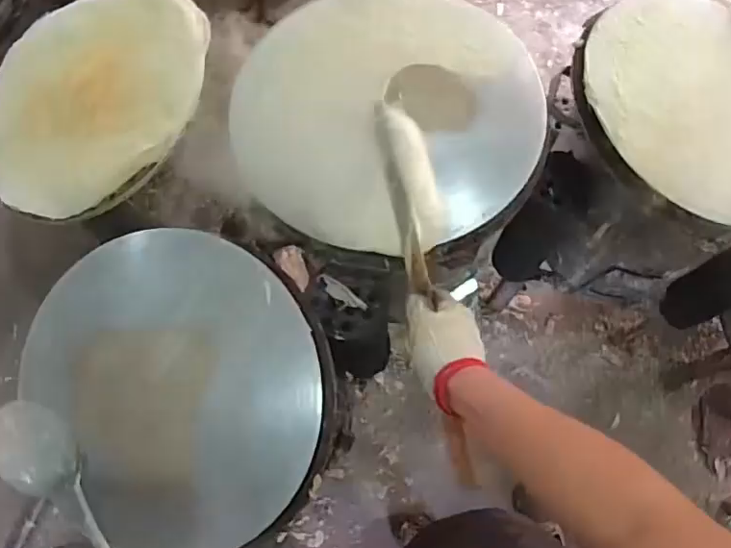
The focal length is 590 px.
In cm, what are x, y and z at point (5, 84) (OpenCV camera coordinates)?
(-56.8, -28.7, 76.4)

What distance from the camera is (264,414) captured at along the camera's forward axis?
617mm

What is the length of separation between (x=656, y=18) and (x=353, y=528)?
1267mm

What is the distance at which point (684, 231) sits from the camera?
695mm

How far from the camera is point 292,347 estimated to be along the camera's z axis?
0.637 metres

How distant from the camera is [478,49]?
73.4 centimetres

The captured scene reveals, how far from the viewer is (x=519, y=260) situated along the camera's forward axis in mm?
1156

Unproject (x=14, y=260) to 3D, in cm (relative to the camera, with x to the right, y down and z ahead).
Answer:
(-107.8, -3.4, 157.7)

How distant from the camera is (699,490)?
1.322m

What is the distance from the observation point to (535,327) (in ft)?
4.812

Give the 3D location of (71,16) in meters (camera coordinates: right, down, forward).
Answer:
(-0.461, -0.389, 0.767)

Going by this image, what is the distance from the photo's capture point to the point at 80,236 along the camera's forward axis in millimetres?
1598

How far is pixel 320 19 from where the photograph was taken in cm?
74.6
